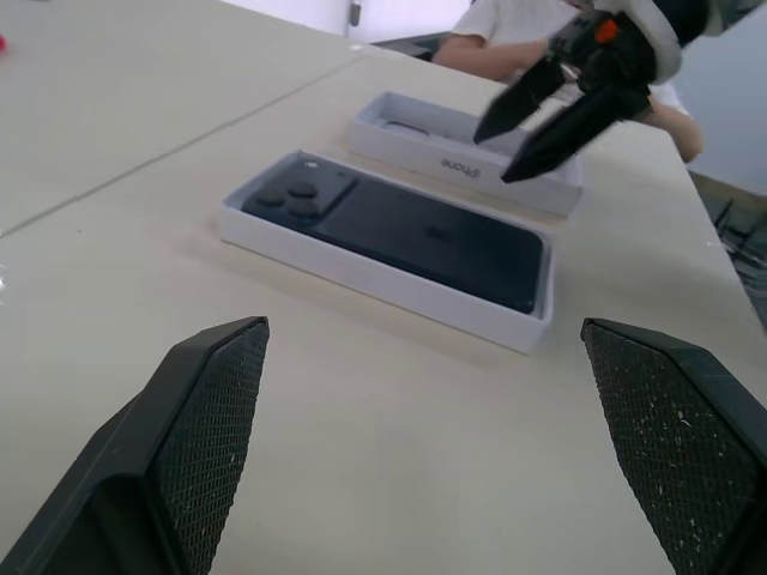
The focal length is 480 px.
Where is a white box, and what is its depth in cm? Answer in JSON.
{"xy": [424, 125], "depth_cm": 43.0}
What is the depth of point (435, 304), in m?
0.226
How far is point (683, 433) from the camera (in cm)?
6.9
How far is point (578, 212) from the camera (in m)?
0.369
